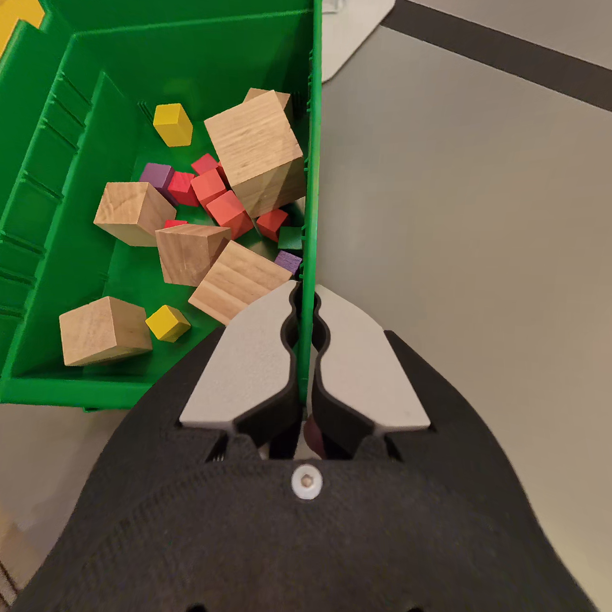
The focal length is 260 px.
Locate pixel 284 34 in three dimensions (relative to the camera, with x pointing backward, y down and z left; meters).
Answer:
(-0.201, -0.213, 0.017)

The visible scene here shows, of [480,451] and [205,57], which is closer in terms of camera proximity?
[480,451]

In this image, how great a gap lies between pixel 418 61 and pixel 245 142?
0.768ft

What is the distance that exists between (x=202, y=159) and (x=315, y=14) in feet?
0.43

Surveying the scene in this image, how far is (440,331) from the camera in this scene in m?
0.20

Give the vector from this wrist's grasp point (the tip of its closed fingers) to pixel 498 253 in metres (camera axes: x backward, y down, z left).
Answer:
(-0.066, -0.033, -0.156)

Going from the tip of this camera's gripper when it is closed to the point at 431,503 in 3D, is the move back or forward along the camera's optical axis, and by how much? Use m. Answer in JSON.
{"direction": "back", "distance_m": 0.097}

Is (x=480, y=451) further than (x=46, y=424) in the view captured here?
No

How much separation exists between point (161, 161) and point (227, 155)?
0.13m

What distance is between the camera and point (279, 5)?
0.19 meters

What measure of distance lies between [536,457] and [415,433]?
0.595 feet

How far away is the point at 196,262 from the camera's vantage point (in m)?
0.19

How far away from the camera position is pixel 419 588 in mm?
38

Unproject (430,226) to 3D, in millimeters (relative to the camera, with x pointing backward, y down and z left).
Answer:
(-221, -68, -107)

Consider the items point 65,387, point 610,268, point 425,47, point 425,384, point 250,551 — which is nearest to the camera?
point 250,551

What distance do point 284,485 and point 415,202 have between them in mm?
242

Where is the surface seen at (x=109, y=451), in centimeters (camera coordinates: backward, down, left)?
(-5.7, 3.2, 4.4)

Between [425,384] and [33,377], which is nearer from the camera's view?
[425,384]

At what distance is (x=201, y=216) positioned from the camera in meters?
0.23

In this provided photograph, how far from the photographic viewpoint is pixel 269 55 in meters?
0.21

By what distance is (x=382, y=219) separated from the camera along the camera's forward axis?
0.23 meters

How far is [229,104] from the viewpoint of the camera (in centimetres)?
25.0

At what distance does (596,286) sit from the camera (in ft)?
0.64

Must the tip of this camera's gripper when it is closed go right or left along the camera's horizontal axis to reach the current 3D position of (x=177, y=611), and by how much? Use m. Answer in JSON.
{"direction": "left", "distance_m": 0.019}

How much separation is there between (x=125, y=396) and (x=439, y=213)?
0.879ft

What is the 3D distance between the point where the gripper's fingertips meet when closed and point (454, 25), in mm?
358

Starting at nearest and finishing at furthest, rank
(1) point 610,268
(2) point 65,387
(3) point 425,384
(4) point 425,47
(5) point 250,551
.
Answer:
(5) point 250,551 < (3) point 425,384 < (2) point 65,387 < (1) point 610,268 < (4) point 425,47
